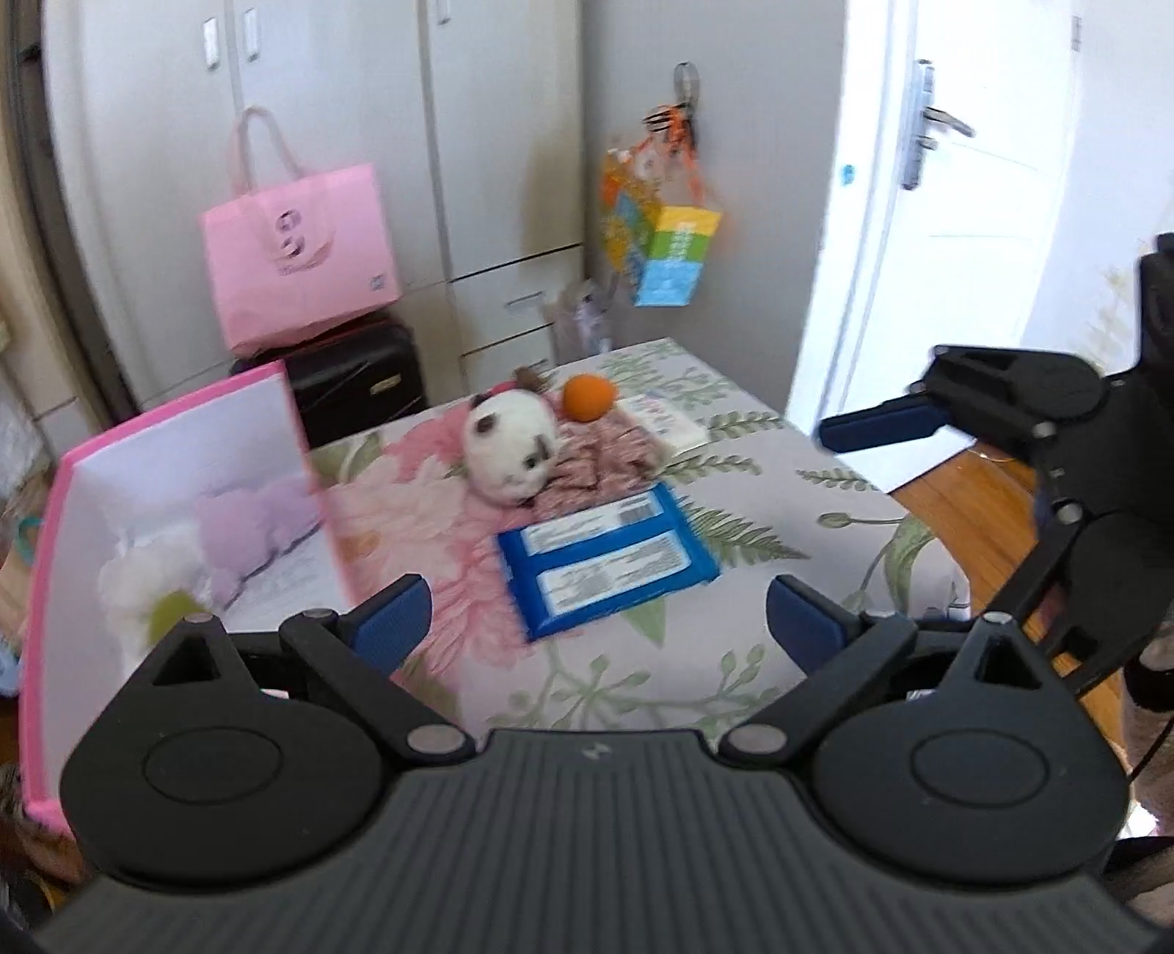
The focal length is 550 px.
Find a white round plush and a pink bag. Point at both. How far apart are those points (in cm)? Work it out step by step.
White round plush: at (511, 452), depth ≈ 36.6 cm
Pink bag: at (301, 243), depth ≈ 76.2 cm
Offset in the image plane ≈ 54.5 cm
Depth offset = 76.2 - 36.6 = 39.6 cm
Total distance = sqrt(offset in the image plane^2 + depth offset^2) = sqrt(54.5^2 + 39.6^2) = 67.4 cm
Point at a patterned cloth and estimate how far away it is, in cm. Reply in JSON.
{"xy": [610, 459], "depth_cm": 38.8}
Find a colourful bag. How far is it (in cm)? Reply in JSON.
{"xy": [665, 250], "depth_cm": 84.3}
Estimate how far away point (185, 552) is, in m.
0.339
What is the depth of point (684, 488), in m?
0.418
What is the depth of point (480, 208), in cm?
103.9
